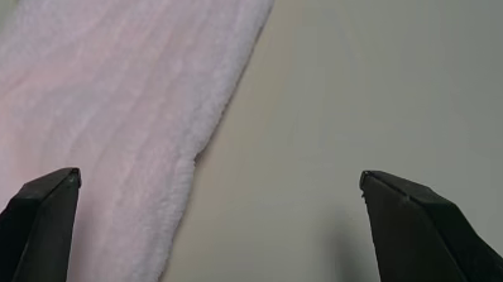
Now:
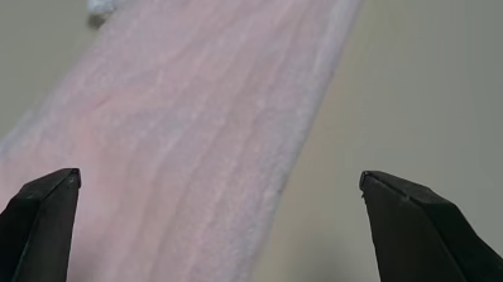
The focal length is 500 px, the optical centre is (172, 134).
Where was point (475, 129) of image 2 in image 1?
[398, 75]
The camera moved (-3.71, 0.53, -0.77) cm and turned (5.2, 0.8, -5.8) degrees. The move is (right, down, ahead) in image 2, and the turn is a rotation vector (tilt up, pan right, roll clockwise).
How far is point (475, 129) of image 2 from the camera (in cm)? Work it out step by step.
In image 1: (398, 75)
Lens distortion: small
Without the rotation = (398, 75) rotated by (-5.2, -0.8, 5.8) degrees = (391, 143)
Parallax in x = 391 - 475 = -84 px
Pixels from centre = 391 - 172 = 219 px
Depth = (focal length * move right - pixels from centre * move ahead) / parallax = (500 * (-3.71) - 219 * (-0.77)) / (-84) = (-1855 - (-168.63)) / (-84) = -1686.37 / (-84) = 20.1 cm
